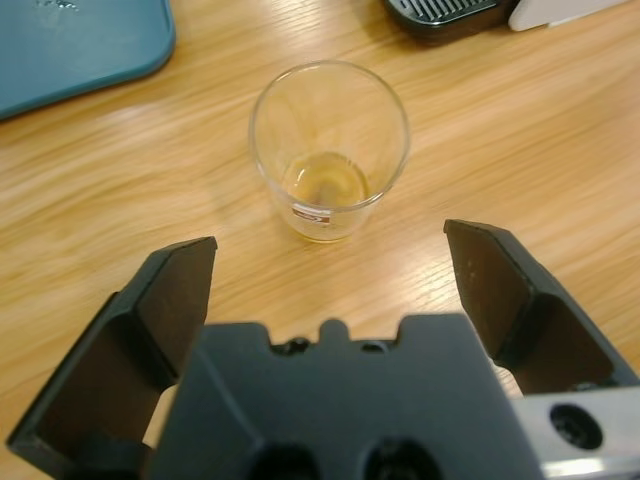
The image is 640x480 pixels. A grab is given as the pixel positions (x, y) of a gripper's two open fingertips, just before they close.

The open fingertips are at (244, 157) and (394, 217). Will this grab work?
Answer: Yes

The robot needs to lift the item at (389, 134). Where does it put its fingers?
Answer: [[260, 190], [386, 206]]

